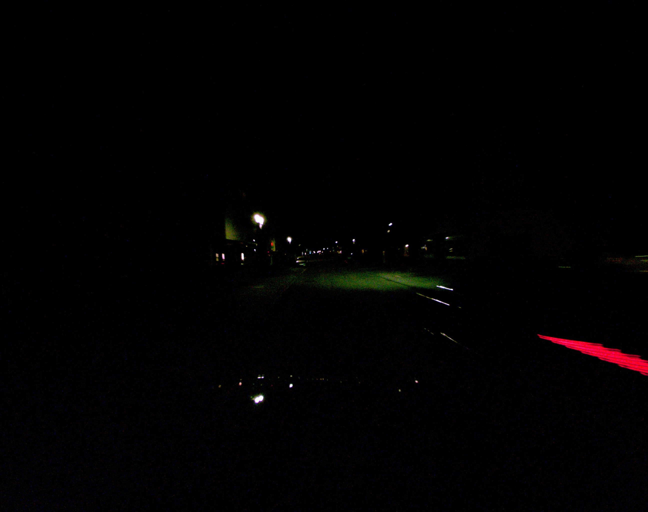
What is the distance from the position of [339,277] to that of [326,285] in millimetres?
4406

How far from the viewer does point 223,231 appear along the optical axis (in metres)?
17.4

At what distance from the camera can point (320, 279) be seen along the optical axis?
52.6ft

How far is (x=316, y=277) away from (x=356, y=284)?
4.37 m

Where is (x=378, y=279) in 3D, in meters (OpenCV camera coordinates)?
(3.46, 1.36, 14.72)

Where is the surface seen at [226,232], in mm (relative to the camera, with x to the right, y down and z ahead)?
(-7584, -2006, 17473)

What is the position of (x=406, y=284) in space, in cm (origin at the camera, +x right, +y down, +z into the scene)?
(422, 134, 1186)

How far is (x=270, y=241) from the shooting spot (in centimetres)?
3367

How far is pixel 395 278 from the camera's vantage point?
14.2 metres

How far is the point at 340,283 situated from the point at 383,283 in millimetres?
2429

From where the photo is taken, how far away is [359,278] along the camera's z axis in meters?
15.9

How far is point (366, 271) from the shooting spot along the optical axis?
21.3 metres

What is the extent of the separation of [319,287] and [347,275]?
21.7 ft

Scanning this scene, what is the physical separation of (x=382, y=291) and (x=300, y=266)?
23559 mm

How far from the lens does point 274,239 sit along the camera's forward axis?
36.5 meters

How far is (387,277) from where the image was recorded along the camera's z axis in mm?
15250

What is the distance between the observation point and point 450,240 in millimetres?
21589
